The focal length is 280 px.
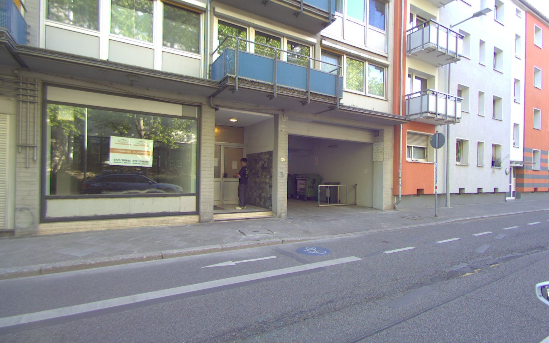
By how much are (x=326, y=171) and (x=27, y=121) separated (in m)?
12.4

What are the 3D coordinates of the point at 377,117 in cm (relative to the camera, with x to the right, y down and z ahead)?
(391, -209, 1095)

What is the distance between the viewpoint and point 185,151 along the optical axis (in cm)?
900

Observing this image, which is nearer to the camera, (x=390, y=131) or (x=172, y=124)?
(x=172, y=124)

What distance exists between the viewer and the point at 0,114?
605cm

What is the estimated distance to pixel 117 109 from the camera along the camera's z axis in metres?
7.18

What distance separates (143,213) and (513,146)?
21935 millimetres

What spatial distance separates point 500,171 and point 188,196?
1866 centimetres

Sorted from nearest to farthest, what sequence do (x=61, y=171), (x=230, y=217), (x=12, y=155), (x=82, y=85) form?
1. (x=12, y=155)
2. (x=82, y=85)
3. (x=230, y=217)
4. (x=61, y=171)

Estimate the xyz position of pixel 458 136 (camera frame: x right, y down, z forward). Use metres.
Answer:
(9.60, -1.88, 14.89)

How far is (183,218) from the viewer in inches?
315

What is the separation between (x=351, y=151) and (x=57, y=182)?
12.5m

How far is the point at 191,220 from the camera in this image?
8085mm

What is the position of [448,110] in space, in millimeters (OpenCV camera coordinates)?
(7518, -2652, 12312)

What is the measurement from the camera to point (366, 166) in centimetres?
1304

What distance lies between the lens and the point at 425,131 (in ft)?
43.8

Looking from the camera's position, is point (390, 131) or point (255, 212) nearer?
point (255, 212)

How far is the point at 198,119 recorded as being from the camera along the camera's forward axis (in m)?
8.14

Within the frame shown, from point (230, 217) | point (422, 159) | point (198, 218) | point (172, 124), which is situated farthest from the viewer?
point (422, 159)

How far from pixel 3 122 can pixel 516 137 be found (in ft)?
82.3

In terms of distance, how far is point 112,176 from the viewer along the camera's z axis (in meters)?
19.2

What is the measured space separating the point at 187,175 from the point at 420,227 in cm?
730

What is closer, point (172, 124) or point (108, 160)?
point (108, 160)
